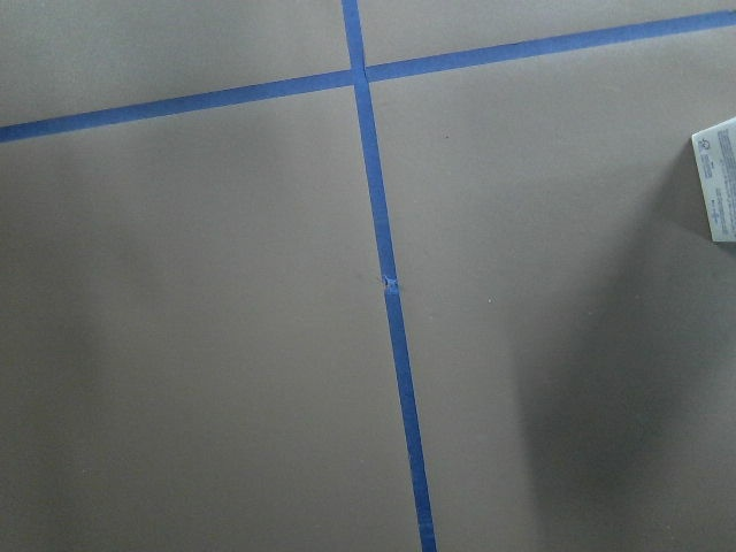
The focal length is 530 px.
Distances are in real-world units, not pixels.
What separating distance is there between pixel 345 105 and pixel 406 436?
22.5 centimetres

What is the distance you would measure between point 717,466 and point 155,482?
15.12 inches

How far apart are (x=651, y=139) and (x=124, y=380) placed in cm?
38.6

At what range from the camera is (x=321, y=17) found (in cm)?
34.6

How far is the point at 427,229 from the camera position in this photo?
35.4 cm

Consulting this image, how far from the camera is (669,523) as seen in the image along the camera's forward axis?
1.189 feet

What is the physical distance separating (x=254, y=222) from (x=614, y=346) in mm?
254

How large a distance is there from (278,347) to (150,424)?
10.5 cm

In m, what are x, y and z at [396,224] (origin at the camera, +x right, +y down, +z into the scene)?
(0.019, -0.036, 0.354)

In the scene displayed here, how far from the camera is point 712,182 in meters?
0.334

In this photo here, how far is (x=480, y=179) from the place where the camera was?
1.150 feet

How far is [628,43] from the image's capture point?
1.121ft

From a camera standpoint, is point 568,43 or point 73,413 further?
point 73,413

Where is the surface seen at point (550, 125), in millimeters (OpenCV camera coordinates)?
(118, -99, 347)

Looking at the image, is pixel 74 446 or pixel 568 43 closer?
pixel 568 43

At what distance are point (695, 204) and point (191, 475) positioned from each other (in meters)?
0.384

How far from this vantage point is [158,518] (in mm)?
372

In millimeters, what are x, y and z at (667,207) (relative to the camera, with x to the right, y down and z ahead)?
(196, -46, 349)

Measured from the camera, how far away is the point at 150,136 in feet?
1.163

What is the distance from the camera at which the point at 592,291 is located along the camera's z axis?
1.160 feet
